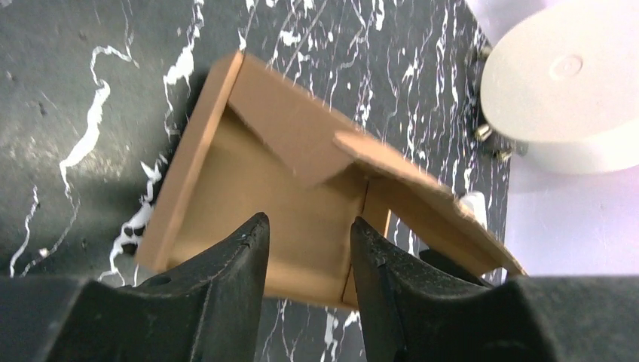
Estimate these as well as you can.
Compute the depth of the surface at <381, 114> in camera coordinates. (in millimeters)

365 mm

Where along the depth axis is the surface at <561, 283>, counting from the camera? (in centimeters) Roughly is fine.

3 cm

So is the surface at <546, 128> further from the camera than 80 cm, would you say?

nope

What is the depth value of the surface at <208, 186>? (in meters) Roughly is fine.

0.21 m

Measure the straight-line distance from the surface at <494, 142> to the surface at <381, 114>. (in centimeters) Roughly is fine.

40 cm

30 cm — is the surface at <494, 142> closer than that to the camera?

nope

